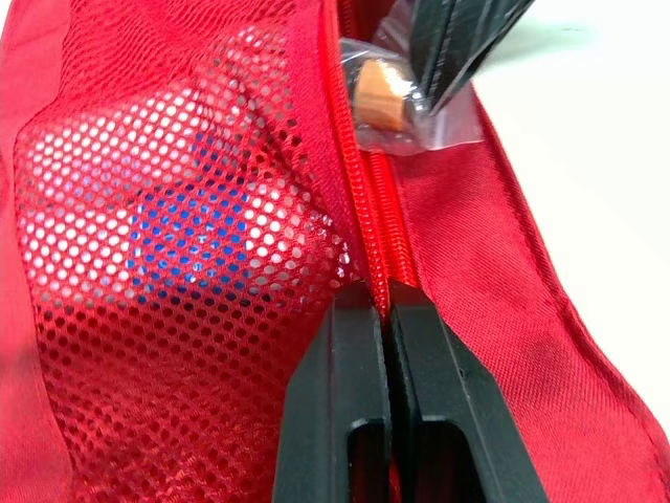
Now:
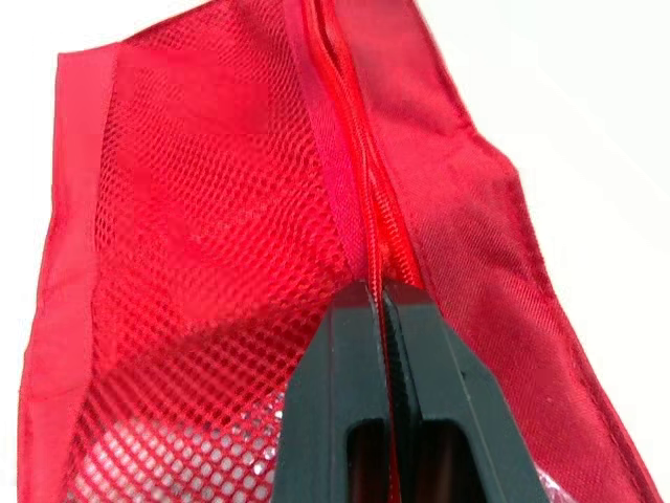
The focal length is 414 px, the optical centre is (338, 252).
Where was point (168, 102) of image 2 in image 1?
out of view
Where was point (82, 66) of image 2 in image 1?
out of view
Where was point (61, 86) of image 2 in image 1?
out of view
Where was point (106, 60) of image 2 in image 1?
out of view
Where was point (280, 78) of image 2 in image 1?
out of view
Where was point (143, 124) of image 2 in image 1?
out of view
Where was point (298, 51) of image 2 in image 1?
out of view
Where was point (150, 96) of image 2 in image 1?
out of view
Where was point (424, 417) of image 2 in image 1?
on the gripper
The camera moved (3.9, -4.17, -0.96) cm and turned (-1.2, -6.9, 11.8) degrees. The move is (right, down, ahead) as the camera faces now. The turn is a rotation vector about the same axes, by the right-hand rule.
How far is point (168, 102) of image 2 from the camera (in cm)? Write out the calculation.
Same point in image 1: out of view, so can't triangulate
Estimated depth ≈ 15.6 cm
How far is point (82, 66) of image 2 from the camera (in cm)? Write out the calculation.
Same point in image 1: out of view, so can't triangulate
Estimated depth ≈ 18.1 cm
